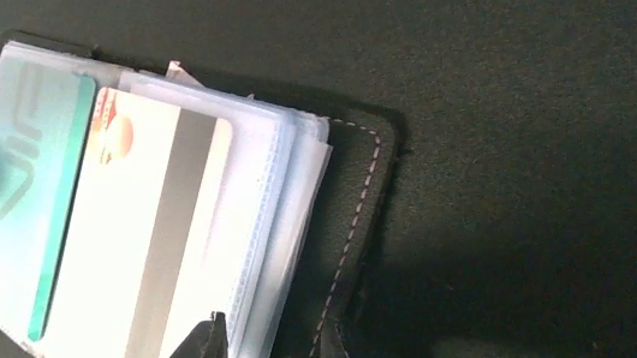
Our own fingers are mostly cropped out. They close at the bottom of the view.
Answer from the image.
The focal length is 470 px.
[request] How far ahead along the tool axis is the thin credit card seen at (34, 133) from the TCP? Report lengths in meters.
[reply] 0.07 meters
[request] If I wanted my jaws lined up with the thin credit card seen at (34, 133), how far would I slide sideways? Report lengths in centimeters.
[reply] Left 8 centimeters
